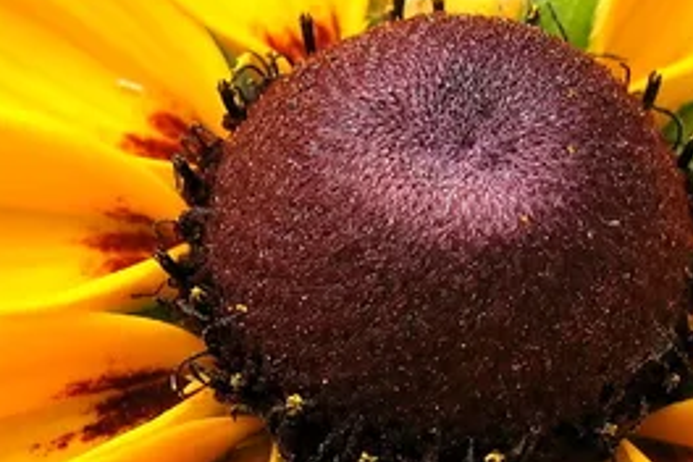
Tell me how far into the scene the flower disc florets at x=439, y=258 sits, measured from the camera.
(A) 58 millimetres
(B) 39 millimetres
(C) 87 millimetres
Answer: C
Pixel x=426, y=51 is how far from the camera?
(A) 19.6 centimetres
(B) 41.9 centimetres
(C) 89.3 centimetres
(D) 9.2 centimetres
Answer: D
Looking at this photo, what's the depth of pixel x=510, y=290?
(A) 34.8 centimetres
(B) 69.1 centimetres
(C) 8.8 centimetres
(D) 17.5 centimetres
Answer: C
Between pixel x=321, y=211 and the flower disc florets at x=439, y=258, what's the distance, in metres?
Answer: 0.004 metres
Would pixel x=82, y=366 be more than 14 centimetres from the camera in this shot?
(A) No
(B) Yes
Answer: A
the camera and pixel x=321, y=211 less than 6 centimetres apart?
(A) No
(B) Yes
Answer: A
